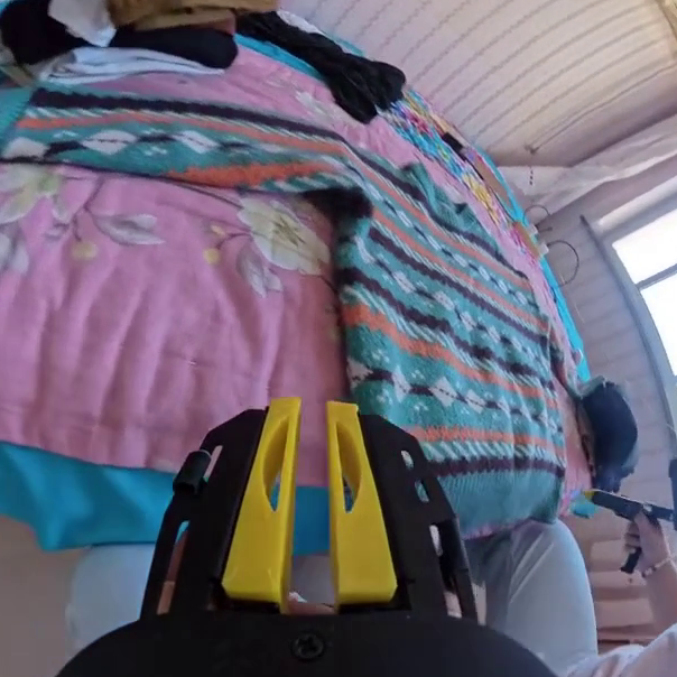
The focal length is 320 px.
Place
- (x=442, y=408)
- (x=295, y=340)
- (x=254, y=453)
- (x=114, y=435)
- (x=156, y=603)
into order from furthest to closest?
1. (x=442, y=408)
2. (x=295, y=340)
3. (x=114, y=435)
4. (x=254, y=453)
5. (x=156, y=603)

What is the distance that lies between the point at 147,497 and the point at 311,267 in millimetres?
232

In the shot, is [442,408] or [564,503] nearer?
[442,408]

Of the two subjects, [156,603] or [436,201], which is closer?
[156,603]

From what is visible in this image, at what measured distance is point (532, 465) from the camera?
40.4 cm

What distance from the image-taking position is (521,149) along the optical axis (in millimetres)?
1708

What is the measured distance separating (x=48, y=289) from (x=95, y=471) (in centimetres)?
11.7

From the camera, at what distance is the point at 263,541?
61mm

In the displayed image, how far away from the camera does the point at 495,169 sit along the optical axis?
1.710m

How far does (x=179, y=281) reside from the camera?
20.8cm

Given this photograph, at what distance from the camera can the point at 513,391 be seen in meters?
0.446

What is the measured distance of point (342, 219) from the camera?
33.9 centimetres

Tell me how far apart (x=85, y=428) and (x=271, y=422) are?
127 millimetres

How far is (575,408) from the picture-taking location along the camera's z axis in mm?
755

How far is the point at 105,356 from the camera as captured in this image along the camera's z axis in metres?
0.158

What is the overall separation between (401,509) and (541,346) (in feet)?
2.271

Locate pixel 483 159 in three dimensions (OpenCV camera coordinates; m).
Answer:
(0.820, -1.043, 1.581)

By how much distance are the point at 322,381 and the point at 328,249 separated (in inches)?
5.70

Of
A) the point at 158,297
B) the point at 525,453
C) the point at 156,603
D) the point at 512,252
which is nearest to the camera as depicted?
the point at 156,603

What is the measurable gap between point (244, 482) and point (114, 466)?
12.6cm

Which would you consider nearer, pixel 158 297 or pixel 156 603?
pixel 156 603

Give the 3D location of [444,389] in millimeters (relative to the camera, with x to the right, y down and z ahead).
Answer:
(114, 52, 325)

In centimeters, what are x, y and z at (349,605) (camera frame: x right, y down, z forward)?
(0.3, 5.6, 5.1)
